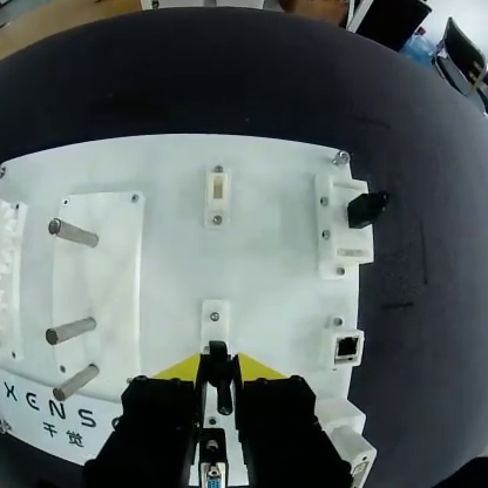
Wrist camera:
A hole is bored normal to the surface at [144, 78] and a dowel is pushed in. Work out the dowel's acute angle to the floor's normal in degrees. 0
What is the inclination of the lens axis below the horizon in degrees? 79
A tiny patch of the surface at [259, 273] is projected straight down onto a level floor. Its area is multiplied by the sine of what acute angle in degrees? 89
